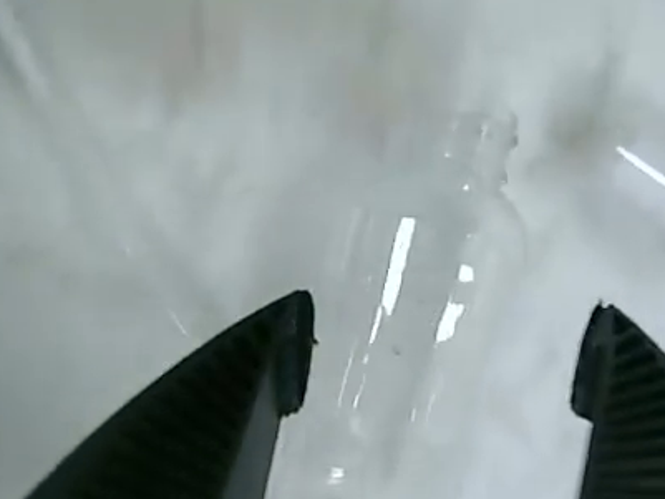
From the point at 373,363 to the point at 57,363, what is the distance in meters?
0.08

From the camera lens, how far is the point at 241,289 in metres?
0.18

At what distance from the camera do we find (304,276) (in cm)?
17.8

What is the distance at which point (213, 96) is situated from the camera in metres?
0.16

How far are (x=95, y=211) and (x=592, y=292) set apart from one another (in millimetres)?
117

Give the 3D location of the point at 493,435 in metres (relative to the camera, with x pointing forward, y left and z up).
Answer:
(0.195, -0.042, -0.049)

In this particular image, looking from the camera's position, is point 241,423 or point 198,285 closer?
point 241,423

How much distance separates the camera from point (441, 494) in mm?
204

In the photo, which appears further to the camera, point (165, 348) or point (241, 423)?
point (165, 348)

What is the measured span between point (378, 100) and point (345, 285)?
0.05 meters

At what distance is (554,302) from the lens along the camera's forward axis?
0.18m

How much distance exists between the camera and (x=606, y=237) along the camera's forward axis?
0.555ft

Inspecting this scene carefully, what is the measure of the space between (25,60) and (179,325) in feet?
0.23

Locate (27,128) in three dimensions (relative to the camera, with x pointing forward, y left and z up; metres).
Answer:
(0.166, 0.066, 0.026)

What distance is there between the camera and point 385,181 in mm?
166

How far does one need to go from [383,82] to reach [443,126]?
1.6 cm

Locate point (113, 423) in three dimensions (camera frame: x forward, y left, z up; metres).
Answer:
(0.100, 0.029, -0.023)

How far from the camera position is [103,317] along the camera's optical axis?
0.19 meters

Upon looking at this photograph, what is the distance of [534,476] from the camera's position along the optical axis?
7.87 inches

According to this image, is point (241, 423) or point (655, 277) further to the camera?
point (655, 277)
